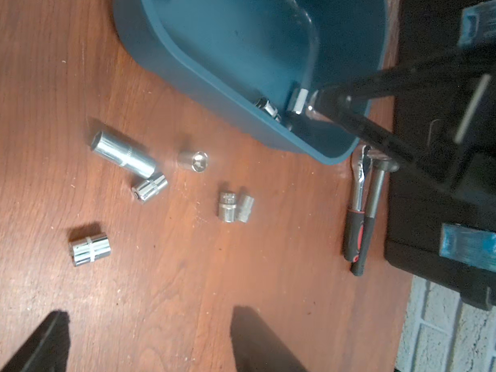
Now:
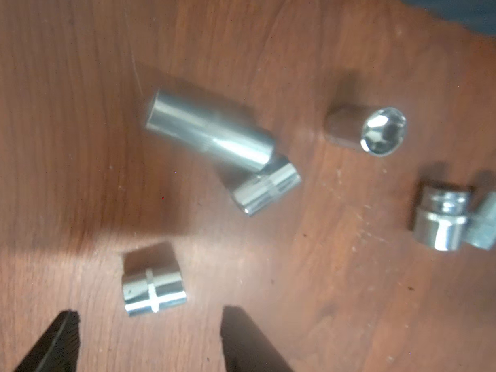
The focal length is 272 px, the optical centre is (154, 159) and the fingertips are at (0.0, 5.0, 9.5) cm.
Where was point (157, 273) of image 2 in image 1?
[93, 238]
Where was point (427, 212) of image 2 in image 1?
[222, 204]
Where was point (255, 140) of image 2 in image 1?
[148, 162]
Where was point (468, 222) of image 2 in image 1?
[237, 209]
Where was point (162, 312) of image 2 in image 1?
[94, 261]
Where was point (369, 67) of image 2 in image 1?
[195, 133]
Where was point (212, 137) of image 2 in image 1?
[127, 159]
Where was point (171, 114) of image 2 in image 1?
[109, 144]
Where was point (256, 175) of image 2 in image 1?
[147, 180]
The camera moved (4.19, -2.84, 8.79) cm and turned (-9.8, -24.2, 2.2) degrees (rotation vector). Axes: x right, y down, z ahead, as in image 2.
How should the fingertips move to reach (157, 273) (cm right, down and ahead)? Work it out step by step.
Same point in image 1: (93, 238)
Lens distortion: small
Without the rotation = (93, 238) rotated by (9.8, 24.2, -2.2) degrees = (212, 189)
Shift in y = 189 - 273 = -84 px
Pixels from centre = 189 - 159 = 30 px
Depth = (focal length × move down - pixels from centre × move ahead) / shift = (272 × (-2.84) - 30 × 8.79) / (-84) = (-772.48 - 263.7) / (-84) = -1036.18 / (-84) = 12.3 cm
Right of the camera ≈ 0.1 cm
Down from the camera ≈ 4.8 cm
From the fingertips = (right, down, depth) - fingertips = (0.1, 4.8, 12.3) - (0.0, 5.0, 9.5) = (0.1, -0.2, 2.8) cm
If I closed now, would that point be between the fingertips? no
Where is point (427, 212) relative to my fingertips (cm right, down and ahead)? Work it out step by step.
Same point in image 1: (222, 204)
Lens distortion: small
Without the rotation = (222, 204) rotated by (9.8, 24.2, -2.2) degrees = (367, 156)
Shift in x = 367 - 427 = -60 px
Pixels from centre = 367 - 154 = 213 px
Depth = (focal length × move right - pixels from centre × move ahead) / shift = (272 × 4.19 - 213 × 8.79) / (-60) = (1139.68 - 1872.27) / (-60) = -732.59 / (-60) = 12.2 cm
Right of the camera ≈ 12.3 cm
Down from the camera ≈ 2.2 cm
From the fingertips = (right, down, depth) - fingertips = (12.3, 2.2, 12.2) - (0.0, 5.0, 9.5) = (12.3, -2.8, 2.7) cm
If I closed now, would that point be between the fingertips? no
